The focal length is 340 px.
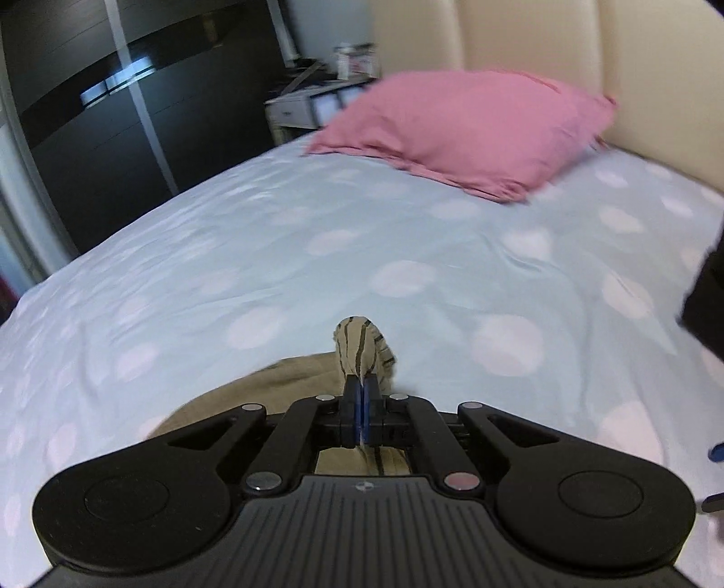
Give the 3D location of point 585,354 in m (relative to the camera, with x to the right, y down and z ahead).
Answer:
(0.193, 0.047, 0.252)

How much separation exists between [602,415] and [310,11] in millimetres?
1997

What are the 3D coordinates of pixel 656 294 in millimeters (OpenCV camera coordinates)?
(314, -7, 268)

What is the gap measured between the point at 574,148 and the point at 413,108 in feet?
1.051

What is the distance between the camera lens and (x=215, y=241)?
0.541 meters

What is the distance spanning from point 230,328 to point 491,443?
344mm

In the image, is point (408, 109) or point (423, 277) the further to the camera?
point (408, 109)

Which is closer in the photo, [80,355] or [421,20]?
[80,355]

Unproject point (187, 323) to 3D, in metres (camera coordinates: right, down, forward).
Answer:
(-0.227, 0.029, 0.387)

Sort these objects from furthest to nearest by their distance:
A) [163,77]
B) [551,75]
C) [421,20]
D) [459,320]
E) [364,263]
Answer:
[163,77] > [421,20] > [551,75] > [364,263] > [459,320]

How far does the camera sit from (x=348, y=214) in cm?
51.0

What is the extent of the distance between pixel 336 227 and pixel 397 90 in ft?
1.408

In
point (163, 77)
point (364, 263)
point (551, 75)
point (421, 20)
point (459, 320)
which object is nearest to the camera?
point (459, 320)

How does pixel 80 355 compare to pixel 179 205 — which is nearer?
pixel 80 355

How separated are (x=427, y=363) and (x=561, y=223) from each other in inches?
11.18

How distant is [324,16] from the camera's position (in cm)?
122.2

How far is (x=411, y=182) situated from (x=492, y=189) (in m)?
0.147

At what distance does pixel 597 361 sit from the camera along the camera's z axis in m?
0.244

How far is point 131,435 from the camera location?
0.269 m

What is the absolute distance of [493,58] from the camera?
70.7 cm

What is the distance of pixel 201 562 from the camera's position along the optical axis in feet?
0.118

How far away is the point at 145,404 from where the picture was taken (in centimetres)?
29.9

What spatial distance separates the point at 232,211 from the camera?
62.7 centimetres
